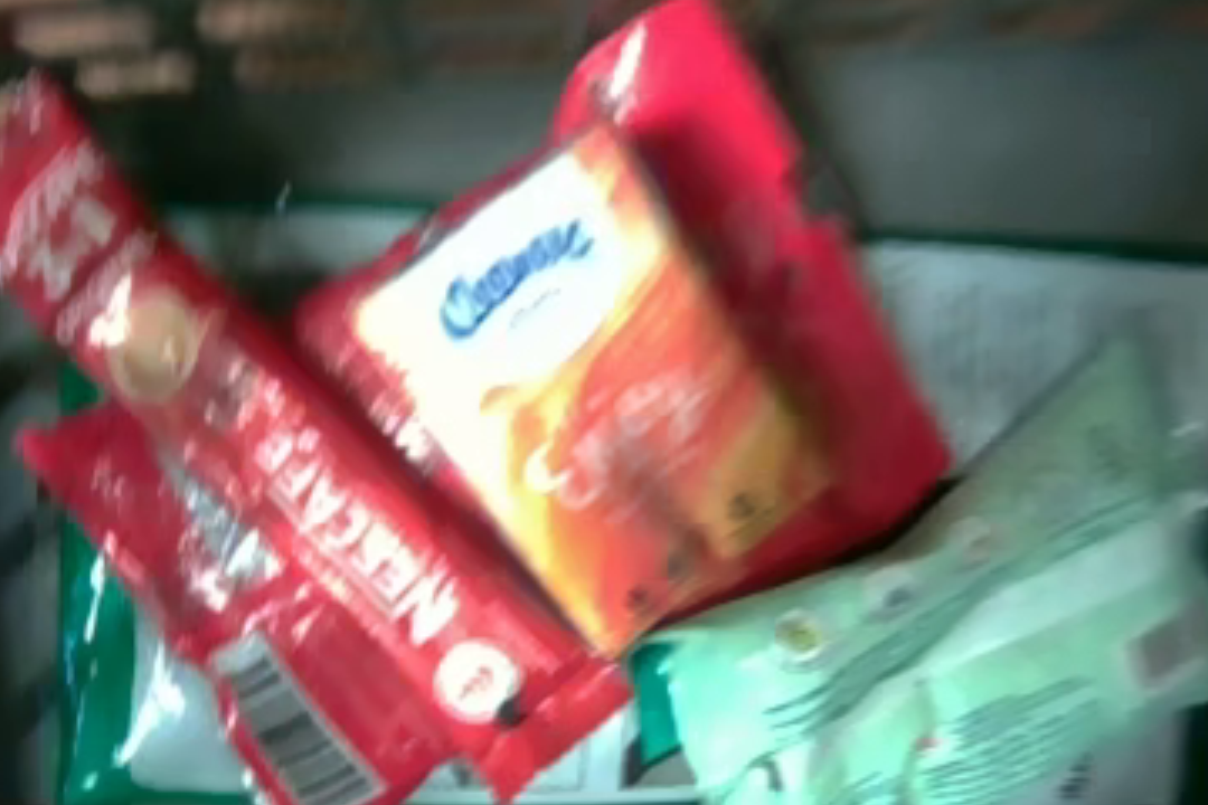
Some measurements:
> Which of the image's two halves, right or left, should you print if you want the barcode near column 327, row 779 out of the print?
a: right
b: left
a: right
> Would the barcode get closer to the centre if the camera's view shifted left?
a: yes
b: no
a: yes
